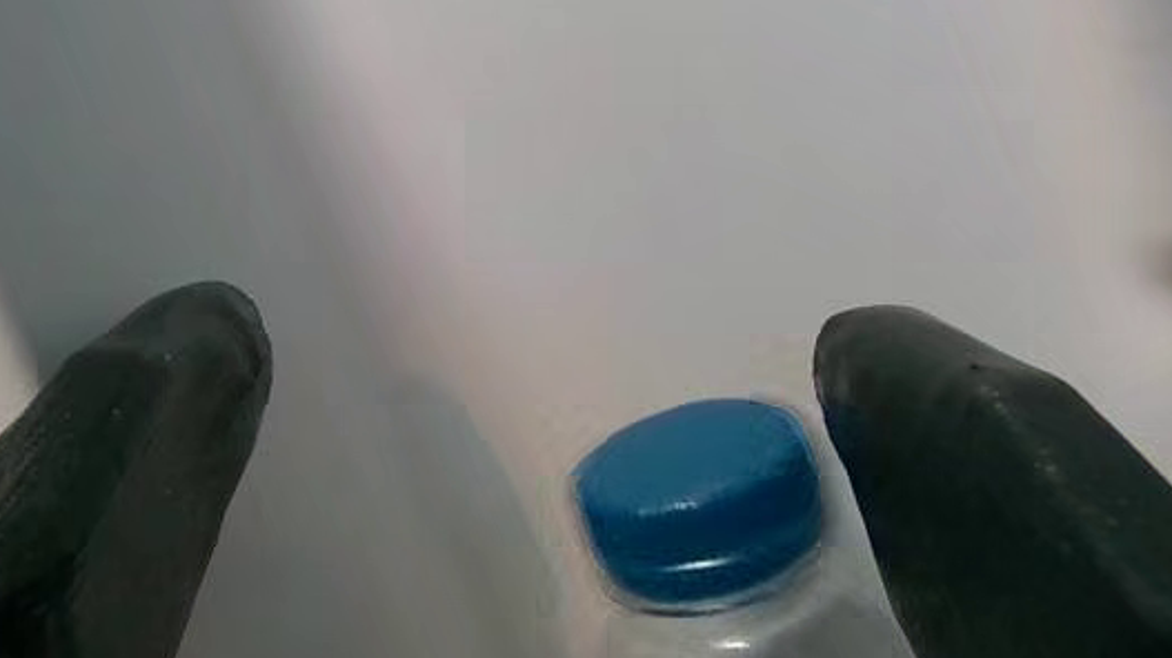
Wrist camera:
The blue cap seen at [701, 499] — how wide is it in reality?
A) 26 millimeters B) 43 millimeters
A
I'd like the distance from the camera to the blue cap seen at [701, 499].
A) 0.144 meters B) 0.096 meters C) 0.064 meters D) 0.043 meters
B
